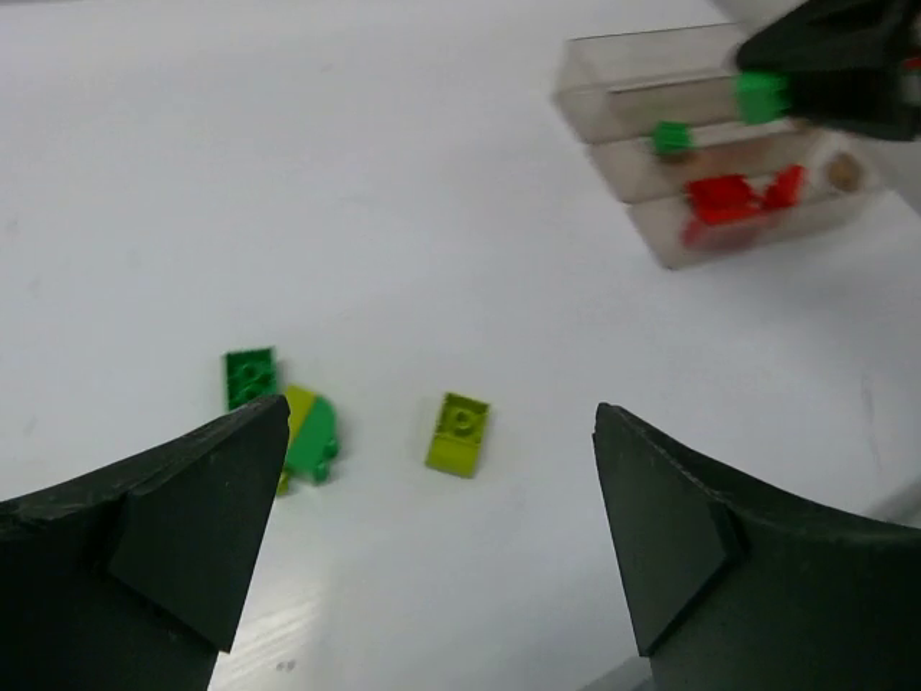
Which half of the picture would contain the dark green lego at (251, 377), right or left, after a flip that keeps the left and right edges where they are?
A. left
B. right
A
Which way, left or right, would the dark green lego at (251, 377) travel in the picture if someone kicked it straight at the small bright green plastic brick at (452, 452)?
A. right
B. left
A
